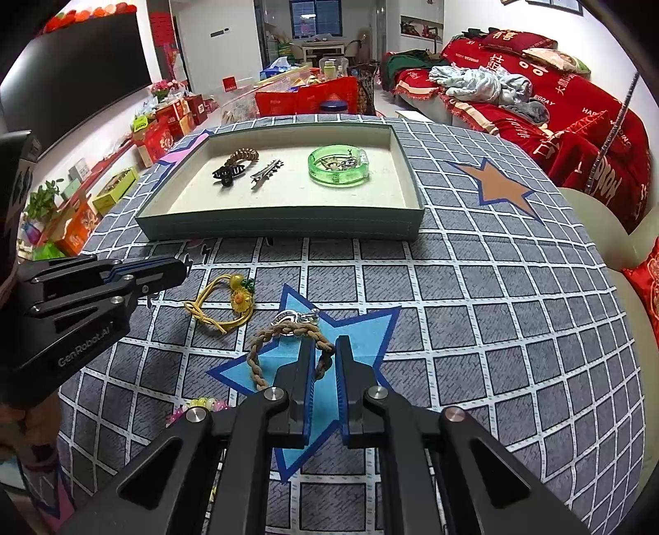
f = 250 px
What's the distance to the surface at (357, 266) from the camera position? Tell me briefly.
Approximately 20.1 centimeters.
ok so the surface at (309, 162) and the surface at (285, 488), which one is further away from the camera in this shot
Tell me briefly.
I think the surface at (309, 162).
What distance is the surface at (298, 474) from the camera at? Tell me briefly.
11.5 centimeters from the camera.
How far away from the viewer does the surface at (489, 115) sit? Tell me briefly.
84.3 centimeters.
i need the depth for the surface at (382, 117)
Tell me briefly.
About 40.6 centimeters from the camera.
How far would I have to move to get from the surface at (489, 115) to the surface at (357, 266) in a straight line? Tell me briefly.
About 130.4 centimeters apart.
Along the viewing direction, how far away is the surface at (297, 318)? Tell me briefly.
Approximately 17.0 centimeters.
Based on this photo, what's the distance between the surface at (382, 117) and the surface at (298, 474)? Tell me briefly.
The distance is about 53.3 centimeters.
